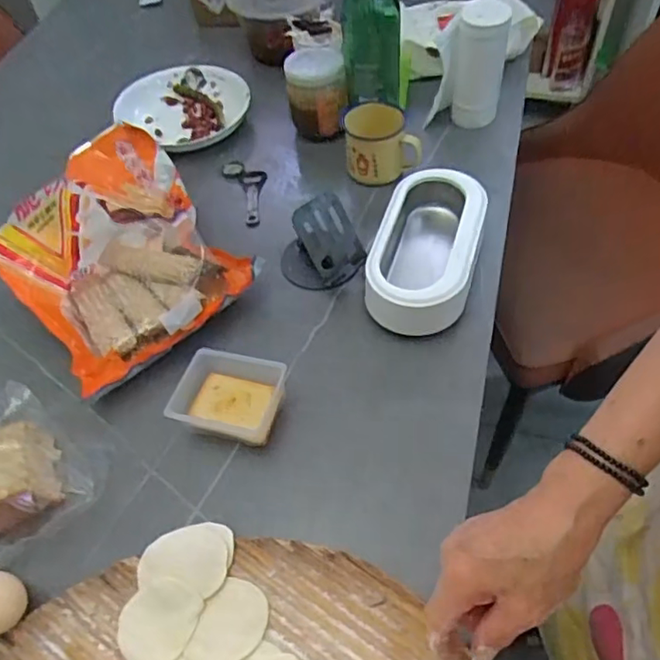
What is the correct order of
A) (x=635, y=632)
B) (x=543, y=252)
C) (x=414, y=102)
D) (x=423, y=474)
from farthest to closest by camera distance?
(x=543, y=252) > (x=414, y=102) > (x=423, y=474) > (x=635, y=632)

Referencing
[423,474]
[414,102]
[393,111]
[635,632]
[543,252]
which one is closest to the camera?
[635,632]

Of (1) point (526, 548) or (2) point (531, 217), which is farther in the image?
(2) point (531, 217)

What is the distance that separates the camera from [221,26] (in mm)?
913

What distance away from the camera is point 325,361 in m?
0.571

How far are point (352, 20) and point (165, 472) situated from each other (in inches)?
20.67

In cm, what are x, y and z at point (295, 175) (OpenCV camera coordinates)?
(-4.2, -19.5, 76.0)

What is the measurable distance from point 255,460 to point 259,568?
0.331 ft

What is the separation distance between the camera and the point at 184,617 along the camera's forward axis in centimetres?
40.9

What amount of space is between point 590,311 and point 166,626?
81.1 cm

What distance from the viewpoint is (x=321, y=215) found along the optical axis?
593mm

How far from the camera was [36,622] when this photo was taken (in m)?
0.426

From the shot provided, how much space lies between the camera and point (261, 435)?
1.662 feet

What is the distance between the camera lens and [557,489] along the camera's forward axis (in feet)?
1.061

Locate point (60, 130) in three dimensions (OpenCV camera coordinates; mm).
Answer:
(-381, -280, 875)

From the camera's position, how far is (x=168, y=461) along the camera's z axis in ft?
1.695

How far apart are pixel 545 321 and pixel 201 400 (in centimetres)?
62.5

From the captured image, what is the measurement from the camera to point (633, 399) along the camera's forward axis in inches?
13.00

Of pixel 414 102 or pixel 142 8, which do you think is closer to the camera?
pixel 414 102

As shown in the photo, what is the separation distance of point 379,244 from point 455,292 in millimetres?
113

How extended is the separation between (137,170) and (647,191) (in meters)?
0.872

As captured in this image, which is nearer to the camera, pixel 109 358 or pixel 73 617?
pixel 73 617

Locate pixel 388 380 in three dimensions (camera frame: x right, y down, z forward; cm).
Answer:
(5.7, 5.0, 55.4)
